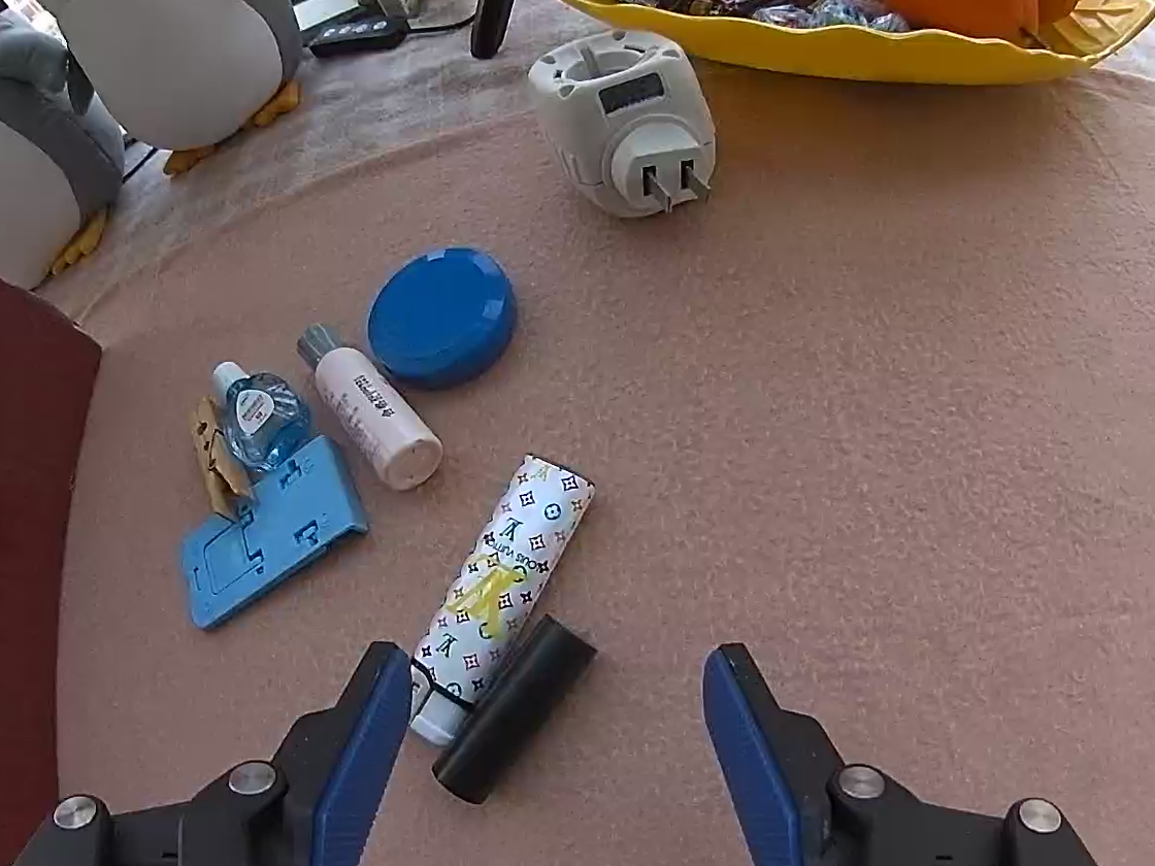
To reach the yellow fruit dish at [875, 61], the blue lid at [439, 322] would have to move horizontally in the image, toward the right.
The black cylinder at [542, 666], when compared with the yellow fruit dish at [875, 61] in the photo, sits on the left.
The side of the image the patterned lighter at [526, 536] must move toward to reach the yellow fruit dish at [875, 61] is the right.
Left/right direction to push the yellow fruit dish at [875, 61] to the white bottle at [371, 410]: left.
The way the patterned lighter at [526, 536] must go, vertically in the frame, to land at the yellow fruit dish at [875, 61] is up.
